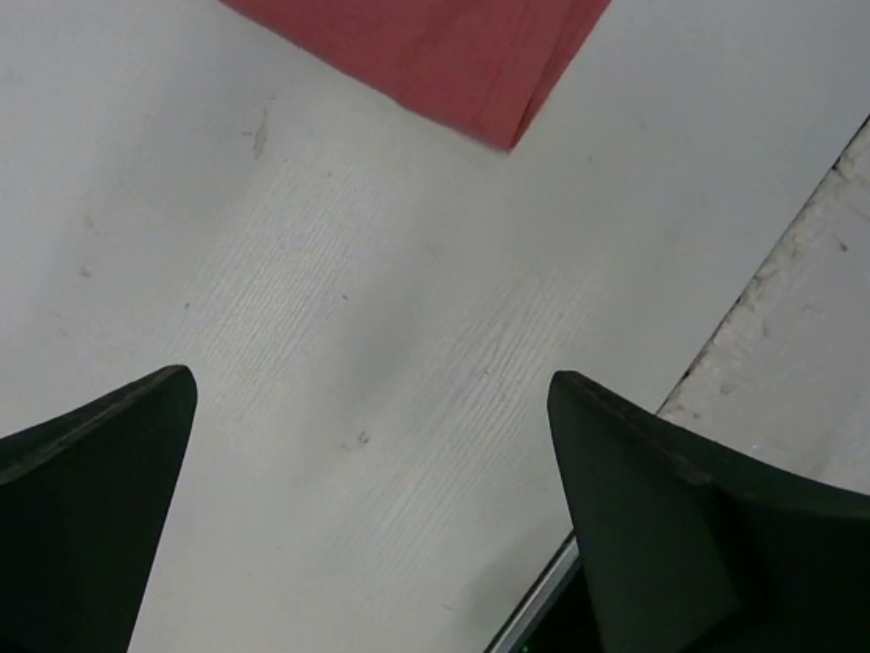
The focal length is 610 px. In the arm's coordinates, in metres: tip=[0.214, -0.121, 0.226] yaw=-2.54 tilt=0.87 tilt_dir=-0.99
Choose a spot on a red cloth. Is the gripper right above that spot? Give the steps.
Red cloth: pixel (464, 21)
Where the gripper would land: (377, 335)
Offset right in the picture ≈ 0.049 m
Offset up in the picture ≈ 0.181 m
Picture right, in the arm's axes = (cos(yaw), sin(yaw)) = (cos(-2.54), sin(-2.54)) = (-0.824, -0.566)
Picture up, in the arm's axes = (-sin(yaw), cos(yaw)) = (0.566, -0.824)
Move = offset right × picture right + offset up × picture up = 0.049 × (-0.824, -0.566) + 0.181 × (0.566, -0.824) = (0.062, -0.177) m
New position = tip + move = (0.214, -0.121) + (0.062, -0.177) = (0.276, -0.298) m
Distance to move = √(0.062² + (-0.177)²) = 0.188 m
Lined up (within 0.02 m)? 0.188 ≥ 0.02, so no
